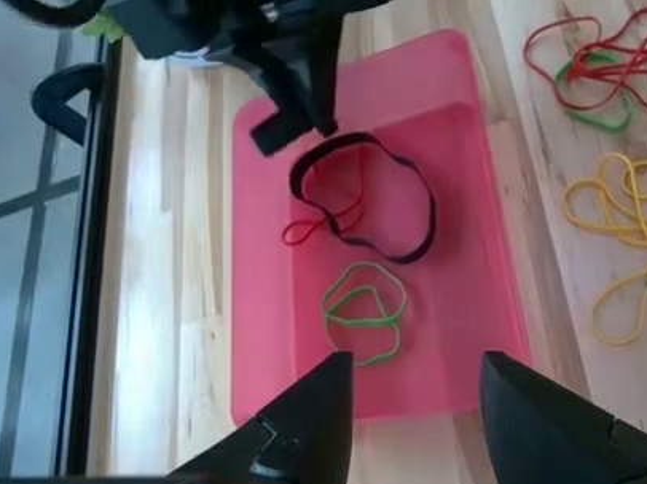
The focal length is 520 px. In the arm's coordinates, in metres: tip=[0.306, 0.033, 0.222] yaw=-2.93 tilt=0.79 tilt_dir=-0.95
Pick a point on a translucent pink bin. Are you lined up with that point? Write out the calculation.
Translucent pink bin: pixel (405, 88)
Going straight down, the gripper lands at: (544, 446)
Offset right in the image ≈ -0.070 m
Offset up in the image ≈ 0.267 m
Image right, in the arm's axes = (cos(yaw), sin(yaw)) = (cos(-2.93), sin(-2.93)) = (-0.978, -0.210)
Image up, in the arm's axes = (-sin(yaw), cos(yaw)) = (0.210, -0.978)
Move = offset right × image right + offset up × image up = -0.070 × (-0.978, -0.210) + 0.267 × (0.210, -0.978) = (0.125, -0.246) m
Target = tip + move = (0.306, 0.033) + (0.125, -0.246) = (0.431, -0.213) m
Distance to move = √(0.125² + (-0.246)²) = 0.276 m
Lined up (within 0.02 m)? 0.276 ≥ 0.02, so no
